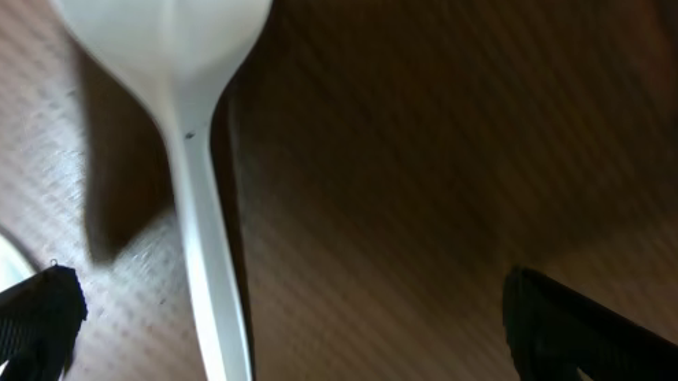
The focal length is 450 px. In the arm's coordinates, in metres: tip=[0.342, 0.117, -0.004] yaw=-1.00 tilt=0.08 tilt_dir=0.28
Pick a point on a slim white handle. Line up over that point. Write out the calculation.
Slim white handle: at (218, 313)
Where the gripper would land: (281, 264)
Gap right in the picture ≈ -0.016 m
Gap up in the picture ≈ -0.015 m
Picture right, in the arm's axes = (cos(yaw), sin(yaw)) = (cos(-1.00), sin(-1.00)) = (0.540, -0.841)
Picture up, in the arm's axes = (-sin(yaw), cos(yaw)) = (0.841, 0.540)
Move = gap right · picture right + gap up · picture up = -0.016 · (0.540, -0.841) + (-0.015) · (0.841, 0.540) = (-0.021, 0.005) m
Goal = tip + move = (0.342, 0.117) + (-0.021, 0.005) = (0.321, 0.122) m
Distance to move = √((-0.021)² + 0.005²) = 0.022 m
Lined up to begin with (within 0.02 m)? 0.022 ≥ 0.02, so no
